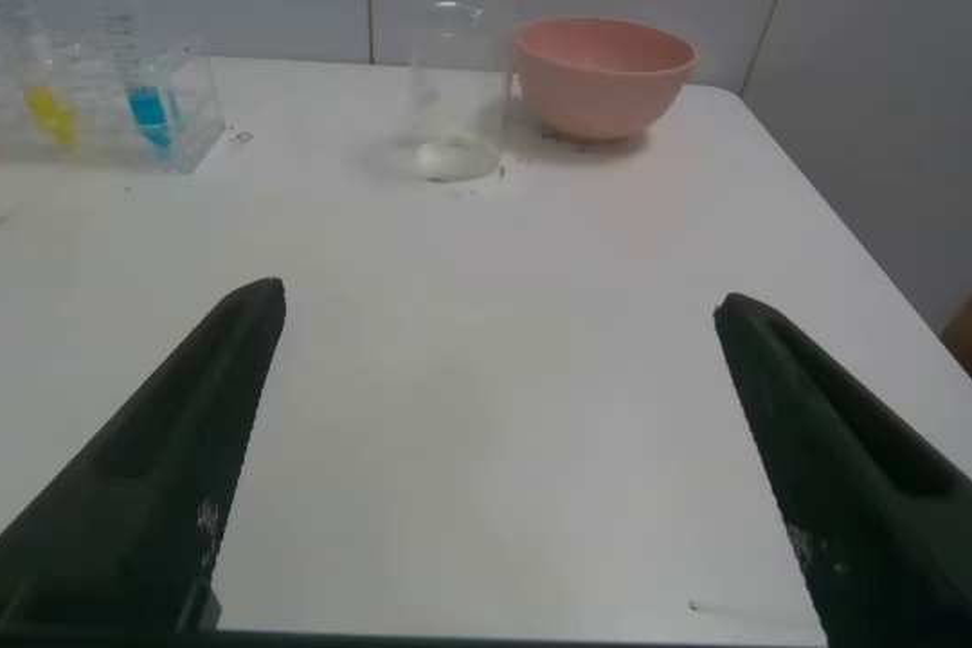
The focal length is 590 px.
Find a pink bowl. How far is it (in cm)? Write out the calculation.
Location: (593, 101)
Edges: (519, 79), (684, 79)
Span in pixels = 684 - 519 = 165 px
Actual span ~ 12.6 cm
Distance = focal length * actual span / span in pixels = 590 * 12.6 / 165 = 45.1 cm
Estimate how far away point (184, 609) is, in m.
0.077
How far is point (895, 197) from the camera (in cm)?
70.4
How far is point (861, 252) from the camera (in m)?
0.395
